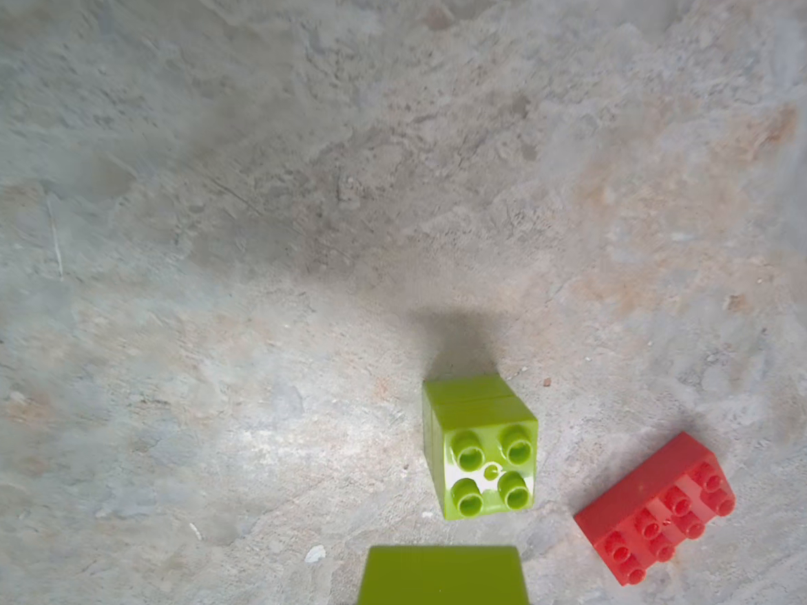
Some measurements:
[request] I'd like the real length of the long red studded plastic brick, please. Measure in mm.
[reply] 61
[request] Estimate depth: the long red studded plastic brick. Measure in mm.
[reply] 198
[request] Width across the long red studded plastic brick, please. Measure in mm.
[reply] 36
